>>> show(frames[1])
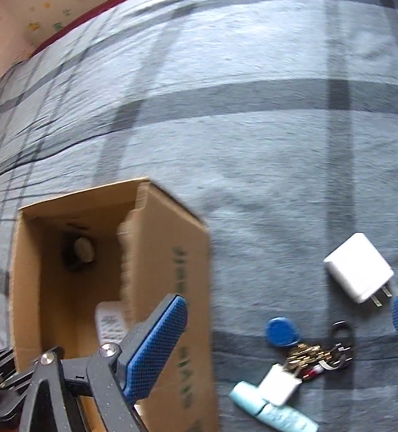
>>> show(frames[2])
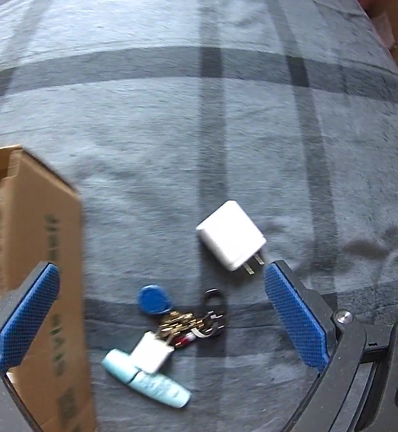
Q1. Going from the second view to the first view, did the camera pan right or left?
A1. left

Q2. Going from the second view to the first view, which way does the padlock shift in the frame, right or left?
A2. right

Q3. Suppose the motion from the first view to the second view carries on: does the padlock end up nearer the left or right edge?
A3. left

